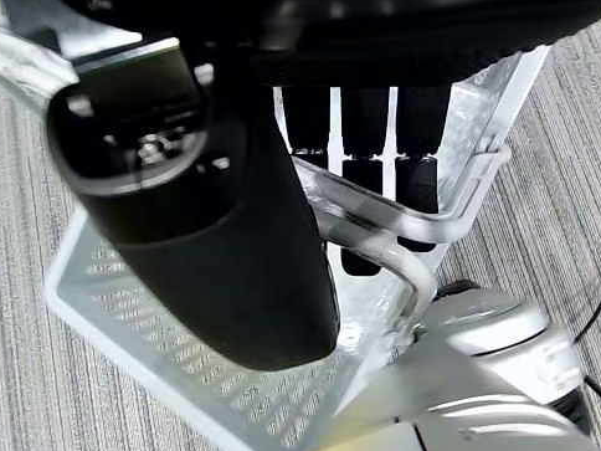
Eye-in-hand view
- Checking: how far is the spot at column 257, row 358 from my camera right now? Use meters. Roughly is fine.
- Around 0.09 meters.
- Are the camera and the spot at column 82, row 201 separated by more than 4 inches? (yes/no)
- No.
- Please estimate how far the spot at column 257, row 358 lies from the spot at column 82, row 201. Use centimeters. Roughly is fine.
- Around 5 centimeters.
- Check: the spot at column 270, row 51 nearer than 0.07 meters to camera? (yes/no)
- Yes.
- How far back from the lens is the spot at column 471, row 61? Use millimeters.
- Around 57 millimeters.
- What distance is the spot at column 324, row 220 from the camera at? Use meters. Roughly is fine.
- Around 0.11 meters.
